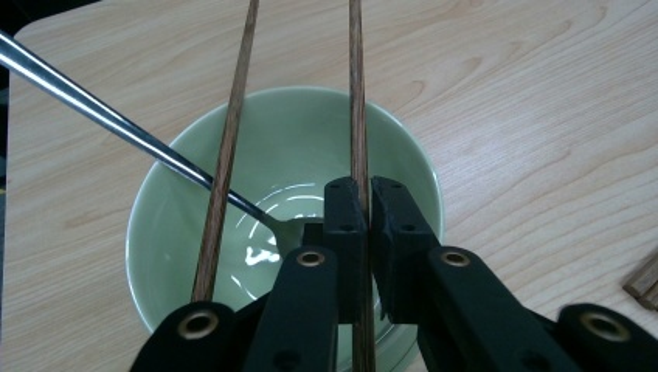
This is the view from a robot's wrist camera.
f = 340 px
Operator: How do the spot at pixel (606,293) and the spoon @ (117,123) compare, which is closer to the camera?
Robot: The spoon @ (117,123)
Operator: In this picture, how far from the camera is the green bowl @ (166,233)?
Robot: 145 mm
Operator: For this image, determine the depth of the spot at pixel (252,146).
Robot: 170 mm
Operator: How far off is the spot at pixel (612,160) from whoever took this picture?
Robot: 204 mm
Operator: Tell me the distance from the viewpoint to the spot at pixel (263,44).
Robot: 277 mm
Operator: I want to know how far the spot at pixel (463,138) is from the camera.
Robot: 219 mm
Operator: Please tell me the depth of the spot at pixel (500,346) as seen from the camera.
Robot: 49 mm
